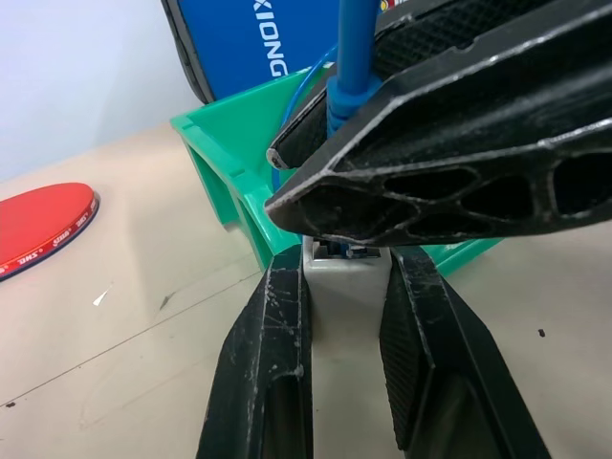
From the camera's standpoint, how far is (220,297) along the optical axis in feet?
0.704

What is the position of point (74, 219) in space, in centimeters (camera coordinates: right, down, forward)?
(-19.5, -1.0, 31.4)

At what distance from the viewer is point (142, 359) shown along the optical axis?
0.621 feet

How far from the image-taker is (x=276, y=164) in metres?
0.077

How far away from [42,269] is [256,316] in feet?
0.990

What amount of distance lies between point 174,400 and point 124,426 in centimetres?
2.2

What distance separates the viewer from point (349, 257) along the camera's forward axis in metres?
0.073

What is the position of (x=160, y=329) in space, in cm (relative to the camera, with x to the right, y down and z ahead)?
(-7.9, 5.4, 20.4)

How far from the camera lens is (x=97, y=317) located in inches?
8.85

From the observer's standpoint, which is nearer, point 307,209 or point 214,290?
point 307,209

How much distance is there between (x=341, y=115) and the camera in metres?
0.060

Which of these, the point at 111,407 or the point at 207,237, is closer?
the point at 111,407

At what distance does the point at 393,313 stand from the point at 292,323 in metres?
0.020

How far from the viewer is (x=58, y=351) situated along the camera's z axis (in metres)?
0.208

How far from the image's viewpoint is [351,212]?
60mm

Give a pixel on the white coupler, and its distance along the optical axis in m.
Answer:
(342, 273), 0.073 m

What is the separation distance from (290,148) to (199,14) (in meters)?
0.340
